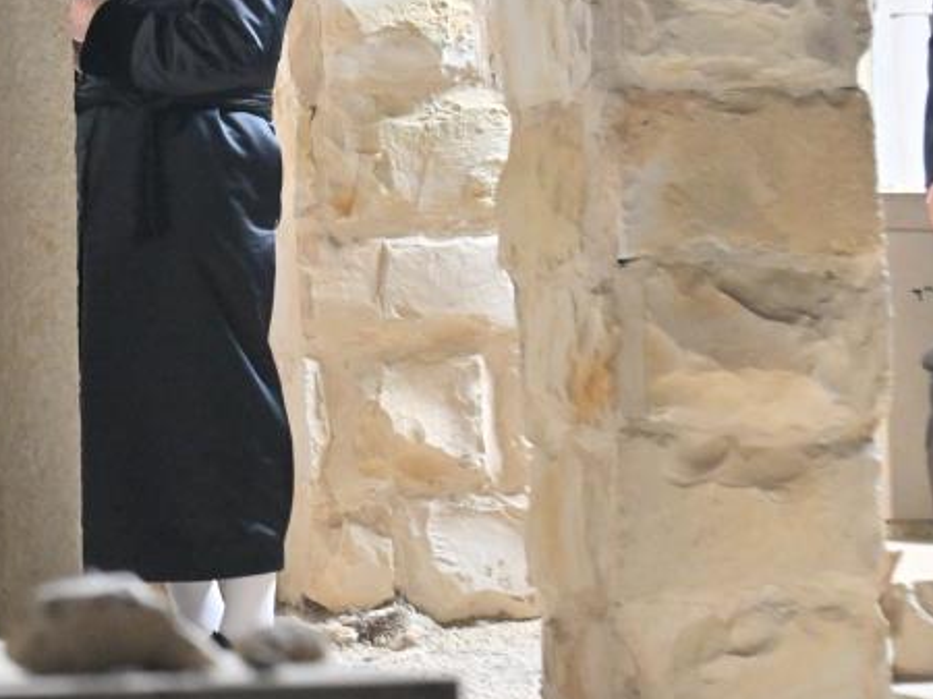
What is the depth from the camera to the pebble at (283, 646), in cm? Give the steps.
Edge pixels: (233, 646), (330, 638)
Physical size across the view ≈ 6.2 cm
Apparent size = √((330 - 233)² + (646 - 638)²) = 97 px
Focal length ≈ 3240 px
Depth = focal length · physical size / apparent size = 3240 · 6.2 / 97 = 207.1 cm
